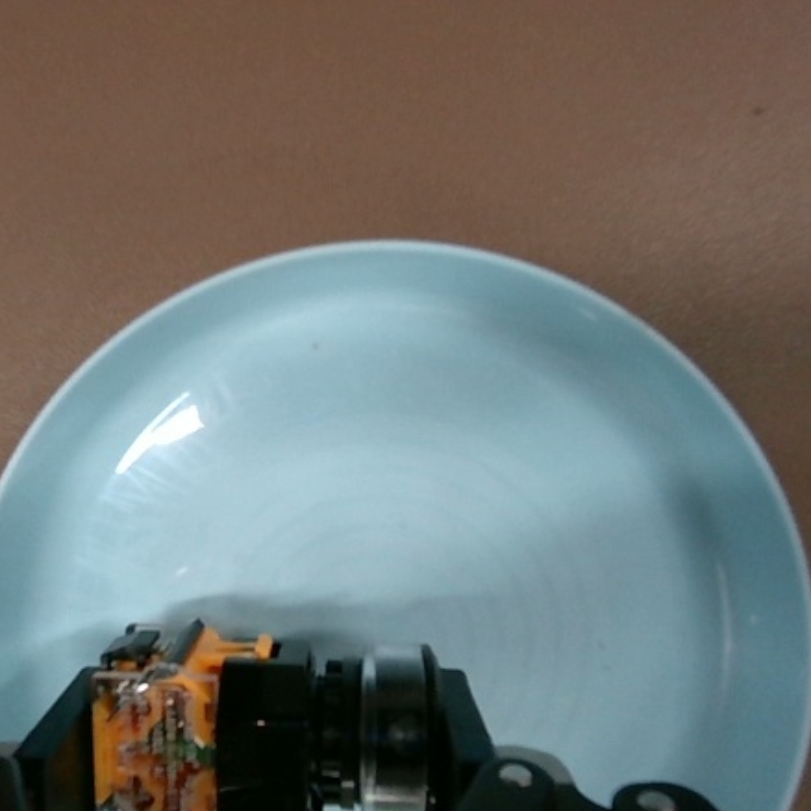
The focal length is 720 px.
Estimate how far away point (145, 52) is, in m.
0.17
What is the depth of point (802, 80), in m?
0.16
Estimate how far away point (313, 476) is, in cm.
16.6
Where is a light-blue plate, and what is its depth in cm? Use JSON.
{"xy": [356, 445], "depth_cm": 16.5}
